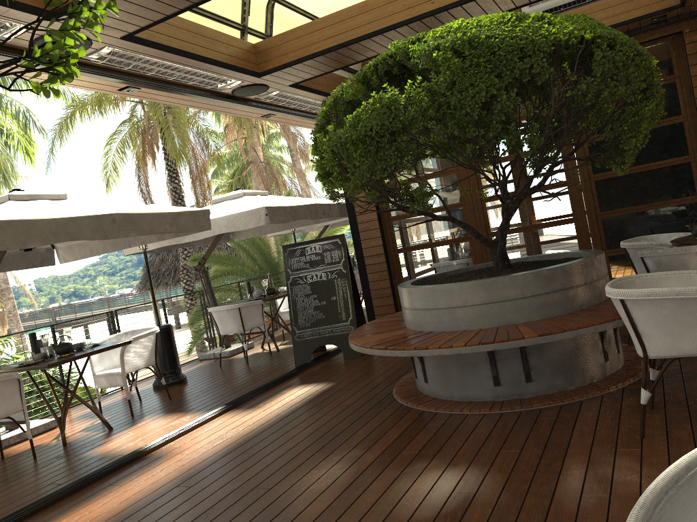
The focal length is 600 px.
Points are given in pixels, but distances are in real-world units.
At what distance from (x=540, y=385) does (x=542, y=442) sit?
2.68 ft

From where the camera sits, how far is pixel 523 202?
7.47 meters

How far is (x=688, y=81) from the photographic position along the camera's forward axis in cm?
656

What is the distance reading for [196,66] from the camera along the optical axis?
511 cm

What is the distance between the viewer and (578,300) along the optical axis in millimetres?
4120

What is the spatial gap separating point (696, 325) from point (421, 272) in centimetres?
530

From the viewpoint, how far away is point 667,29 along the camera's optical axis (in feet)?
21.3

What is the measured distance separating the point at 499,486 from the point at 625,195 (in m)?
5.11

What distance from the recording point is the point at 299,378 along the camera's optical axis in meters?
6.17

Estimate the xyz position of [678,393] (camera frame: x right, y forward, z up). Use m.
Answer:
(2.00, 3.66, -0.87)

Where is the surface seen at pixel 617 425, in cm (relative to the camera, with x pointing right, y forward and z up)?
(149, 333, -97)

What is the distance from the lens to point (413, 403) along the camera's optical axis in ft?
14.6

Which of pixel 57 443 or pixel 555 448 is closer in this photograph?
pixel 555 448

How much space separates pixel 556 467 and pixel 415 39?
287 cm

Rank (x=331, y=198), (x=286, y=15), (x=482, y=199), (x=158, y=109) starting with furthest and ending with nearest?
(x=158, y=109) > (x=482, y=199) > (x=286, y=15) > (x=331, y=198)

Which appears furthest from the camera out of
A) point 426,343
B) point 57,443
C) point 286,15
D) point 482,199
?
point 482,199

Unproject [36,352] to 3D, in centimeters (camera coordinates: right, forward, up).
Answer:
(-287, 556, -95)

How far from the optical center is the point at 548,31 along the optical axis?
3.56 m

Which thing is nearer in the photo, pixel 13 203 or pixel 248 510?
pixel 248 510

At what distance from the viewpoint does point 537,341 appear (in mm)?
3588

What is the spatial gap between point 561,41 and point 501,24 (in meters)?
0.41

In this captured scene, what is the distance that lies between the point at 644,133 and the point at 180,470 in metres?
3.75

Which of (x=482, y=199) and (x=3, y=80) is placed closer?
(x=482, y=199)
